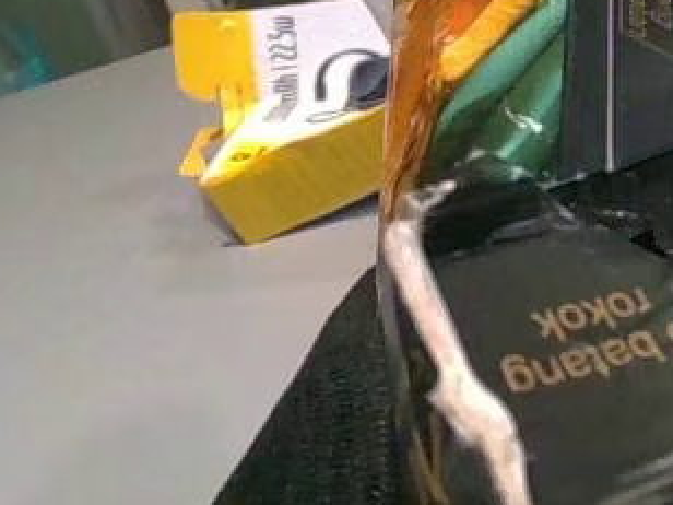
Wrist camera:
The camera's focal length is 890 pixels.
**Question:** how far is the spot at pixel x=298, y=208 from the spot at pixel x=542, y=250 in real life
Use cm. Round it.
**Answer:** 26

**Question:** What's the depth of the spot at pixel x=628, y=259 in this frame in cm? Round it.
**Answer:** 6

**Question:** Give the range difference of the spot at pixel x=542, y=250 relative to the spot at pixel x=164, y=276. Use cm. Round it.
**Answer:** -26

